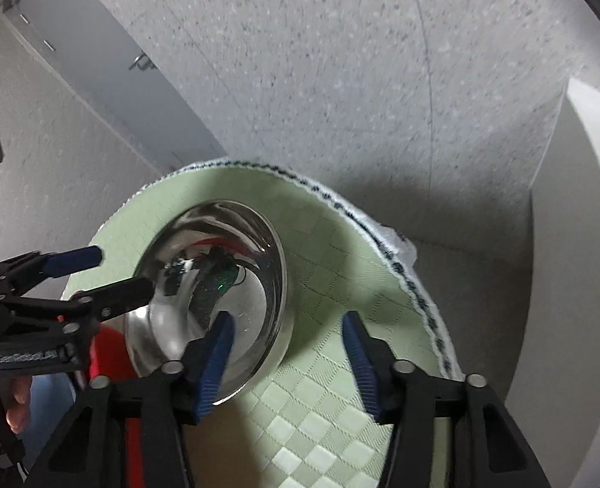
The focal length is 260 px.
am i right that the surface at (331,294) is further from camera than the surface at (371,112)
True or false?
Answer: False
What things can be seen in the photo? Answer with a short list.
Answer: Metal bowl, green round table cover, red object, black gripper fingers with blue tips, grey door, speckled grey surface
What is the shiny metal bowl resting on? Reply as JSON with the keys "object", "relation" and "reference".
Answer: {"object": "metal bowl", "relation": "on", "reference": "green table cover"}
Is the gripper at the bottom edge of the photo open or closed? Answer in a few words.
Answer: Open
